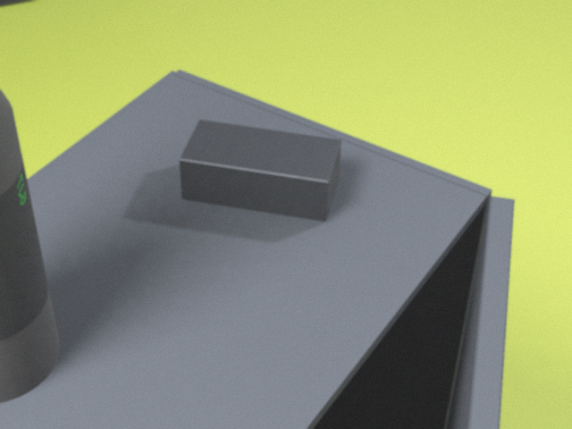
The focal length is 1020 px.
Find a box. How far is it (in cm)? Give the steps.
Location: (261, 170)
Edges: (181, 156), (337, 181)
Size in the image = √((337 - 181)² + (181 - 156)²) = 158 px
True size ≈ 8.8 cm
Distance = focal length · true size / size in the image = 1020 · 8.8 / 158 = 56.8 cm
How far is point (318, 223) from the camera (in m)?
0.568
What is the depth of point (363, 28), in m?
1.778
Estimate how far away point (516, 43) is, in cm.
174.6
